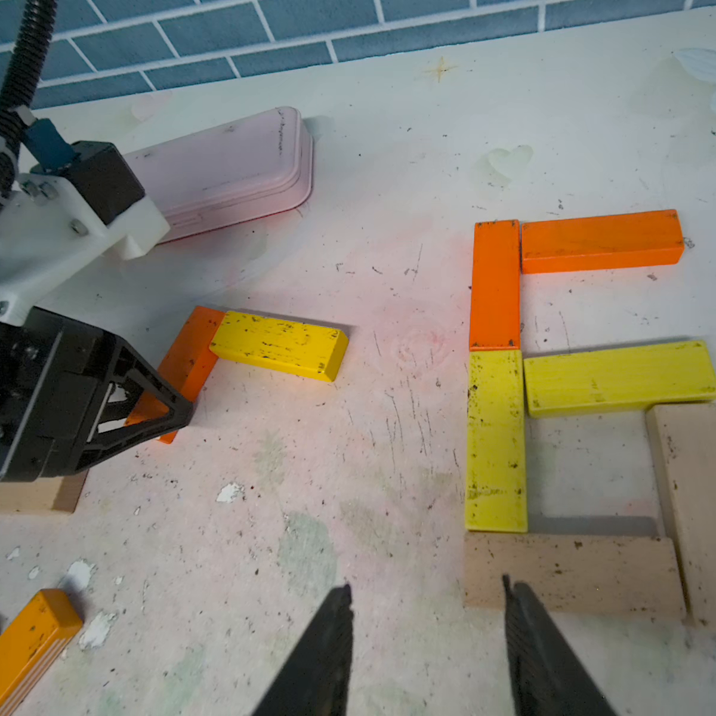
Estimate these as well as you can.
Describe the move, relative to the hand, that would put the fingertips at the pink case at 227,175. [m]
0.152 meters left, then 0.076 meters up, then 0.283 meters forward
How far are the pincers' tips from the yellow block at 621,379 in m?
0.159 meters
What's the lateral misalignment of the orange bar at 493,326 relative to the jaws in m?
0.042 meters right
